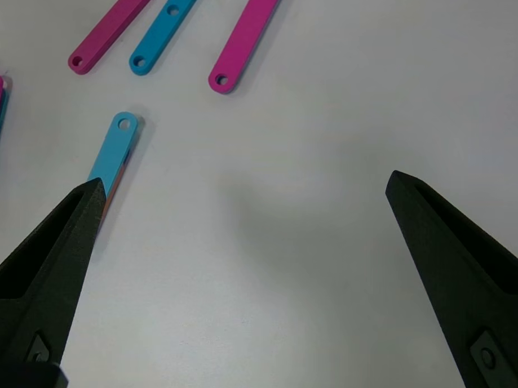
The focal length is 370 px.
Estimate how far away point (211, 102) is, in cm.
28.2
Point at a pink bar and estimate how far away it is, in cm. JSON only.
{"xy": [231, 63], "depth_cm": 27.1}
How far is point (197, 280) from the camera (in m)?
0.26
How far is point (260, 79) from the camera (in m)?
0.28
